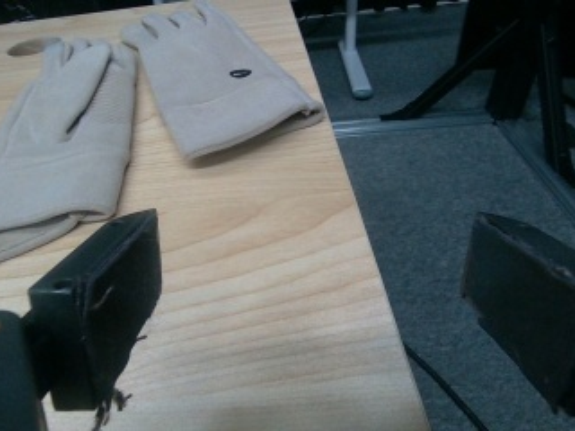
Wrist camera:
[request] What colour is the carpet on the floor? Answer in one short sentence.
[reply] The carpet is dark grey.
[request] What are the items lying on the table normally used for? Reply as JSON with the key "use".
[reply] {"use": "covering and protecting the hands"}
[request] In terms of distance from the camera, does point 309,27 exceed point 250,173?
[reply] Yes
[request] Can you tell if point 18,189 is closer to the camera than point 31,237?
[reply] No
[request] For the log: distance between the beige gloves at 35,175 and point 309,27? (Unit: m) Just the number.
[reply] 2.034
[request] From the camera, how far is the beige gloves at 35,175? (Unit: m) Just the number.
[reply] 0.206
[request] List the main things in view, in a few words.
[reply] Gloves, wooden tabletop, gripper jaws, carpet, black cable
